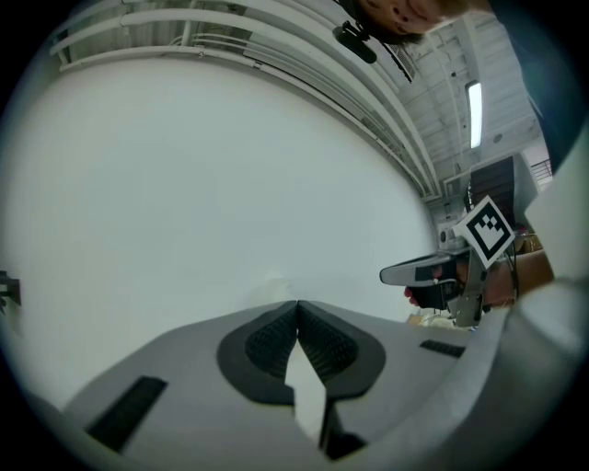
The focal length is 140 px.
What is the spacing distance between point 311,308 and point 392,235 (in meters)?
1.126

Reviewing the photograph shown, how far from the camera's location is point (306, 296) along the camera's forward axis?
1.535ft

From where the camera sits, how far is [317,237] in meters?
0.553

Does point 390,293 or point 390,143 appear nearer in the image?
point 390,293

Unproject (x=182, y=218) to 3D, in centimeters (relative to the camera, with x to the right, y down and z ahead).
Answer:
(-31.1, -4.6, 32.5)

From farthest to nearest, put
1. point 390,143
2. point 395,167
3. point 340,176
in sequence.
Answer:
point 395,167, point 390,143, point 340,176

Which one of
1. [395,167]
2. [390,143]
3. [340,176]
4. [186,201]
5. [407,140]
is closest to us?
[186,201]

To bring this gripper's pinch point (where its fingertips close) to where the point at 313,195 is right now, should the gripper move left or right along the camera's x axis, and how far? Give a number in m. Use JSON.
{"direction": "right", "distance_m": 0.075}

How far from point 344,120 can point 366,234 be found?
3.769ft

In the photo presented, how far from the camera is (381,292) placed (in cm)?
71.0

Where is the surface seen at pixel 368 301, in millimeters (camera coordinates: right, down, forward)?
(387, 348, 636)

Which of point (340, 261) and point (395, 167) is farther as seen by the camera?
point (395, 167)

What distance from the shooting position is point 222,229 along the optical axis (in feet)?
1.243

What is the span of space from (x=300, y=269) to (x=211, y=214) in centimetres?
34.1

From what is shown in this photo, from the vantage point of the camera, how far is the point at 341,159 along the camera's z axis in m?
0.806

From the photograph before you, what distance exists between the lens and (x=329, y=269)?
547 mm

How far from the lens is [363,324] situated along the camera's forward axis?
0.067 m

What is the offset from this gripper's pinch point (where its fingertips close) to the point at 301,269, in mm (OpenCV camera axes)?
(17, 71, 372)

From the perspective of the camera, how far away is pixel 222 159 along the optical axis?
1.368 feet

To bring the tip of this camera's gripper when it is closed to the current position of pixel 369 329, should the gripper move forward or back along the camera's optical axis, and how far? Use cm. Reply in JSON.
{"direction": "back", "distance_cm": 4.9}

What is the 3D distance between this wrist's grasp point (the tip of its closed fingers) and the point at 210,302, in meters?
0.339

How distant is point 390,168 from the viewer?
54.06 inches

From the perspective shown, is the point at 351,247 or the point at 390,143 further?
the point at 390,143

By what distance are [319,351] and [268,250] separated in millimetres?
377

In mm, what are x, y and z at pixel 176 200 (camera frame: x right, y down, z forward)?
(-339, -100, 322)

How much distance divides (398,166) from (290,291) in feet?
7.488

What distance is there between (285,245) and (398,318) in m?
1.034
